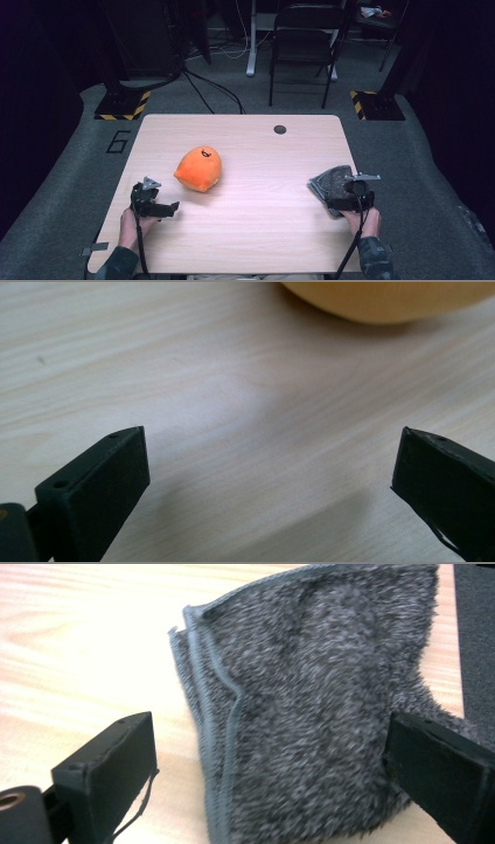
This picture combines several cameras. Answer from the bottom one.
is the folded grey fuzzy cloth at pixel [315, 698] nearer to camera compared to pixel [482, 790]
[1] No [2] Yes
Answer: [1] No
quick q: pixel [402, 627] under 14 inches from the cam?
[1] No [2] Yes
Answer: [2] Yes
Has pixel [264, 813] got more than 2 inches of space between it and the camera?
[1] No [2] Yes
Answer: [2] Yes
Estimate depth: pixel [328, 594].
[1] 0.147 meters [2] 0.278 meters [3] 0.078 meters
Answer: [1] 0.147 meters
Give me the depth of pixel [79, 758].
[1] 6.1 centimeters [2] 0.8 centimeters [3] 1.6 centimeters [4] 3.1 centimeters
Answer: [1] 6.1 centimeters
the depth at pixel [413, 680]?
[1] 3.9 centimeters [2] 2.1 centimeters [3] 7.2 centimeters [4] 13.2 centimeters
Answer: [4] 13.2 centimeters
